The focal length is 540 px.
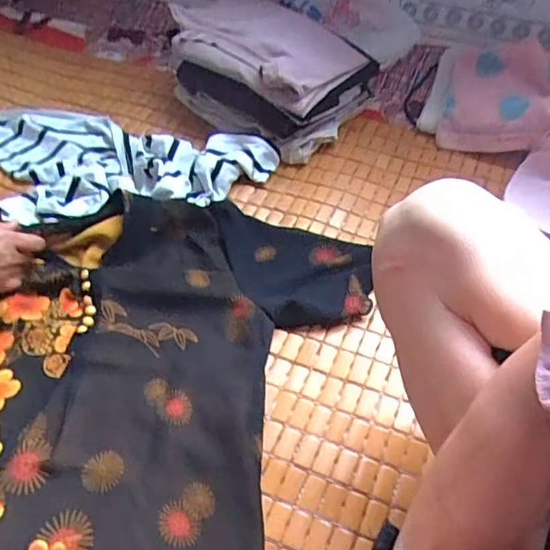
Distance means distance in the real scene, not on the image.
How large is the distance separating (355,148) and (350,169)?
0.05m

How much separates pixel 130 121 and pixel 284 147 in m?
0.28

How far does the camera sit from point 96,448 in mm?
549

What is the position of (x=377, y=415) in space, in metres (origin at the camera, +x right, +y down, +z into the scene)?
(0.106, 0.145, 0.564)

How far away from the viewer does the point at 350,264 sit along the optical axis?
27.10 inches

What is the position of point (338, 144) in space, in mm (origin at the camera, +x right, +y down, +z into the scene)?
(99, -201, 826)

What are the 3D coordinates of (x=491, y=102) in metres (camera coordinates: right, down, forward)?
(0.317, -0.253, 0.779)

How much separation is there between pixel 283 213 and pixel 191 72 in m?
0.29

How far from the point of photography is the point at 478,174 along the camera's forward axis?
78.5 cm

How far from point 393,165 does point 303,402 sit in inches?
16.34

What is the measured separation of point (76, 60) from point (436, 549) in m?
1.05

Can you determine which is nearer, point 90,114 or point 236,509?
point 236,509

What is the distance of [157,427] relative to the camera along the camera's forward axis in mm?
560

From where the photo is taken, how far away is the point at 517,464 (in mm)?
310

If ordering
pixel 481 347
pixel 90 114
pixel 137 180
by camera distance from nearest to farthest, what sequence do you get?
pixel 481 347, pixel 137 180, pixel 90 114

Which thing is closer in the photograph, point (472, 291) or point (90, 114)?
point (472, 291)

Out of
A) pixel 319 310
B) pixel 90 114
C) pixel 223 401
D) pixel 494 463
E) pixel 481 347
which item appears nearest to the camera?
pixel 494 463

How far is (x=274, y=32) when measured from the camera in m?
0.86

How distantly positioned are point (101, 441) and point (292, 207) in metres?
0.39

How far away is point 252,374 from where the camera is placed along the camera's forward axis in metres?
0.58

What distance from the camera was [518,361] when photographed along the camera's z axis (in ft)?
1.05

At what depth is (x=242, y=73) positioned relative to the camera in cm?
79.0
